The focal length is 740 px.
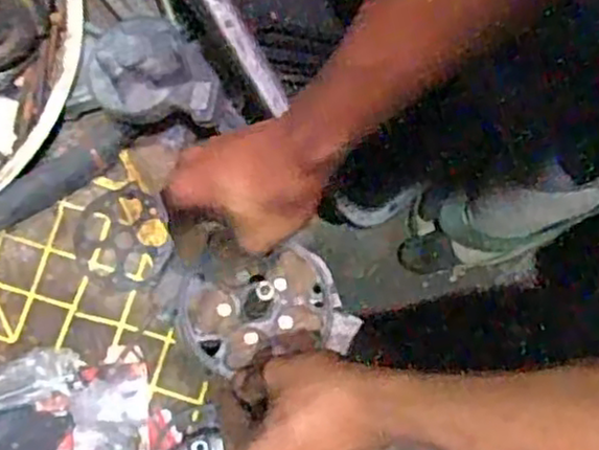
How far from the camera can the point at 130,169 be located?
662 millimetres

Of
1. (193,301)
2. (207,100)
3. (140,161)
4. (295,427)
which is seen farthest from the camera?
(140,161)

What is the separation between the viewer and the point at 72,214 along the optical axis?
2.128ft

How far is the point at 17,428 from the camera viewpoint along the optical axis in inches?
23.66

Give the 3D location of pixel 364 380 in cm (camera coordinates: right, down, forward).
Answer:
(3.5, 8.5, 40.4)

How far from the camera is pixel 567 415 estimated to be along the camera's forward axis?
0.34 m

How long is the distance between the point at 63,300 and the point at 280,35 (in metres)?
0.29

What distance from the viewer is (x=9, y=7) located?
2.016ft

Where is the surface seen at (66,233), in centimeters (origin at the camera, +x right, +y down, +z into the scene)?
(-20.7, 0.8, 64.6)

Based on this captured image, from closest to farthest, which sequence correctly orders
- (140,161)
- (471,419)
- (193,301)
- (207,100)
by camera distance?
(471,419) → (193,301) → (207,100) → (140,161)

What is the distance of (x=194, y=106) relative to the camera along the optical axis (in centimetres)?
60.2

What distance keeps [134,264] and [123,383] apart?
4.06 inches

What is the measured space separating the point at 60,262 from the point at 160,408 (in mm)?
156

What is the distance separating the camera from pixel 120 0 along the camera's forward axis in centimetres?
66.9

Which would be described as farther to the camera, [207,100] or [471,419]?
[207,100]

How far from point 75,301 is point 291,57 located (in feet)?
0.92

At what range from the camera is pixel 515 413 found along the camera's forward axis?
1.162 feet

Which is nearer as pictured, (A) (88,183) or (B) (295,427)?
(B) (295,427)

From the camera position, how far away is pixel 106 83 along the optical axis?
2.060 feet

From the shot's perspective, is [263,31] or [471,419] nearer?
[471,419]

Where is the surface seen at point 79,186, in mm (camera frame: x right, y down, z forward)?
(-196, -34, 650)

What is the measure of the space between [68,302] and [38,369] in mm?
64

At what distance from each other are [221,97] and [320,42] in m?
0.10
